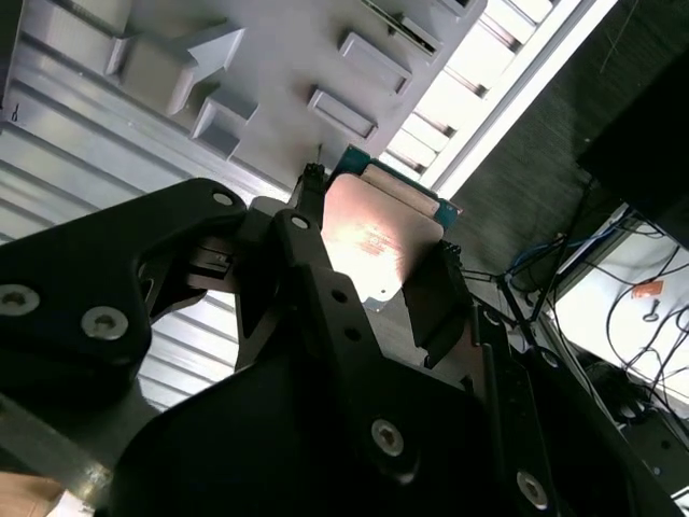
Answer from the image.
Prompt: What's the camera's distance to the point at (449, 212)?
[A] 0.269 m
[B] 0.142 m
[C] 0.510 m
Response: [B]

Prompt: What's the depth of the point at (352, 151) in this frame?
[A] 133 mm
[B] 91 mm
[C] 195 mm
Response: [A]

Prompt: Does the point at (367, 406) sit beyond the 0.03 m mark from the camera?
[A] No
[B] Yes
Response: [B]

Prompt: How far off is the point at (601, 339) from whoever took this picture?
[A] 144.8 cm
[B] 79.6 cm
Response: [A]

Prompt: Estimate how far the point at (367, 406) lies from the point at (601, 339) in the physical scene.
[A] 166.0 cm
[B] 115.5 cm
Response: [A]

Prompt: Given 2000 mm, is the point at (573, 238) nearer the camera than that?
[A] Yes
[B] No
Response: [A]

